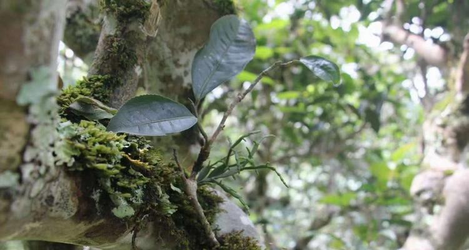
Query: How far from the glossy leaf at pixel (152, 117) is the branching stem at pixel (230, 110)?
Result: around 7.2 cm
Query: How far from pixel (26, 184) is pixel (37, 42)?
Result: around 8.6 cm
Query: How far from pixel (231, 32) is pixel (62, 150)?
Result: around 27.1 cm
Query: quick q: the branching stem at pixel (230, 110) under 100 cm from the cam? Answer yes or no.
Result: yes
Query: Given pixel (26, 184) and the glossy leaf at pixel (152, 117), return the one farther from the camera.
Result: the glossy leaf at pixel (152, 117)
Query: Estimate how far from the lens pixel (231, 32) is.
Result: around 63.2 cm
